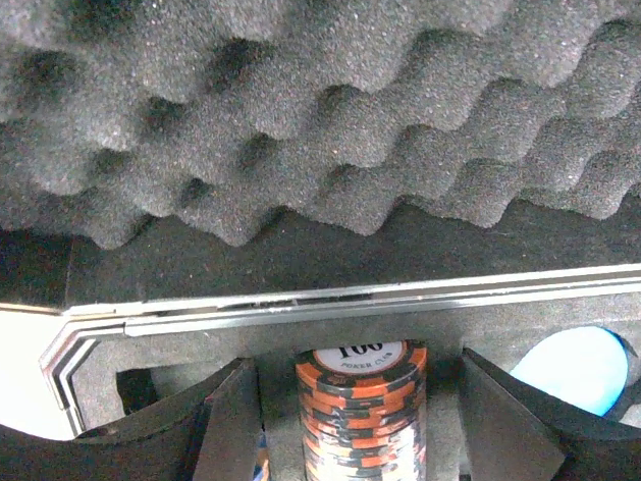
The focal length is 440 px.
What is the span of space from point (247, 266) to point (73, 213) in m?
0.046

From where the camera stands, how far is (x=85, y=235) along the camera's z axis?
0.133 meters

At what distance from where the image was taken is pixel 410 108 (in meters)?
0.096

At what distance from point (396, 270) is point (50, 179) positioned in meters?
0.088

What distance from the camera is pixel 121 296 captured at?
0.127 meters

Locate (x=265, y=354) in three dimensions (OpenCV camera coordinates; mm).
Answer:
(-16, 34, 133)

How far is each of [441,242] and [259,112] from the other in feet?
0.205

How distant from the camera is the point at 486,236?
12.5cm

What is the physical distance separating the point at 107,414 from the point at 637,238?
0.558 ft

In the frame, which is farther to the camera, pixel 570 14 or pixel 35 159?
pixel 35 159

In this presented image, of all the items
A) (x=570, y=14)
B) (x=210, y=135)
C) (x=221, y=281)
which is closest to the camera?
(x=570, y=14)

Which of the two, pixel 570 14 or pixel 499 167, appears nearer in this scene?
pixel 570 14

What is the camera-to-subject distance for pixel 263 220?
0.413ft

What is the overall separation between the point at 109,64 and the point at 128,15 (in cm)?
1.1

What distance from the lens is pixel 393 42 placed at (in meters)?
0.083

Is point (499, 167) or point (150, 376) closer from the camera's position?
point (499, 167)

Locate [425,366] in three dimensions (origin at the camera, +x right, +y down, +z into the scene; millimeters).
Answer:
(31, 37, 128)

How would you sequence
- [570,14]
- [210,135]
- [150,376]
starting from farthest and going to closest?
[150,376], [210,135], [570,14]

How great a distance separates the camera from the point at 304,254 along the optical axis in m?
0.128

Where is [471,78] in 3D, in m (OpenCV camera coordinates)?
(0.032, -0.034, 0.090)

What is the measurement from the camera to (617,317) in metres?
0.126

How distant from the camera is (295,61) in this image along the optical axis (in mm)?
89

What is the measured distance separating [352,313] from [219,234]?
0.141 feet
